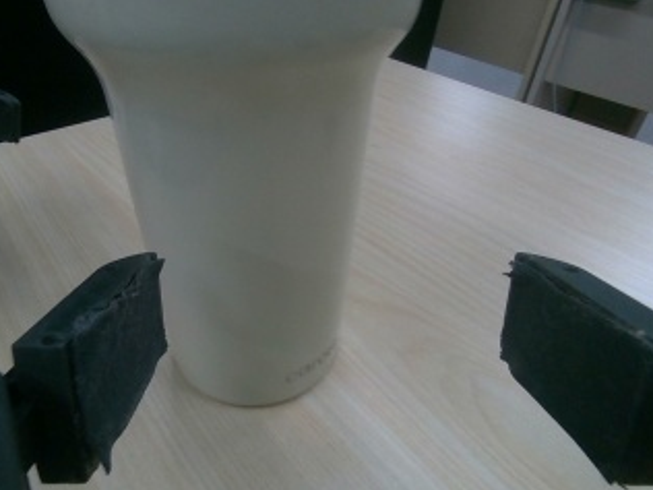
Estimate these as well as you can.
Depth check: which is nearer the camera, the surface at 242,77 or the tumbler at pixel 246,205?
surface at 242,77
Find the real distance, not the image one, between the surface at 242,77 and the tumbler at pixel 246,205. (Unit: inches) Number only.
1.4
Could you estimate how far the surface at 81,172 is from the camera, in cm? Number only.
31.3
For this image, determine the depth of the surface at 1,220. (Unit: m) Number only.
0.265
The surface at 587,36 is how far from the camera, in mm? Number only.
1374
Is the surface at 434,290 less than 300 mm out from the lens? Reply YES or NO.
YES
